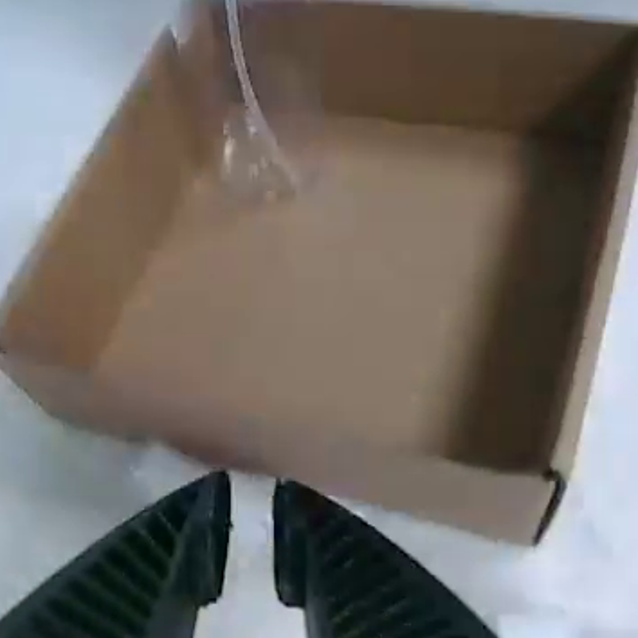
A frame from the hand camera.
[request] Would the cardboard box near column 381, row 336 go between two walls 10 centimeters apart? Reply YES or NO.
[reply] NO
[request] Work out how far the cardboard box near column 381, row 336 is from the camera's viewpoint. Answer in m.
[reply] about 0.274 meters
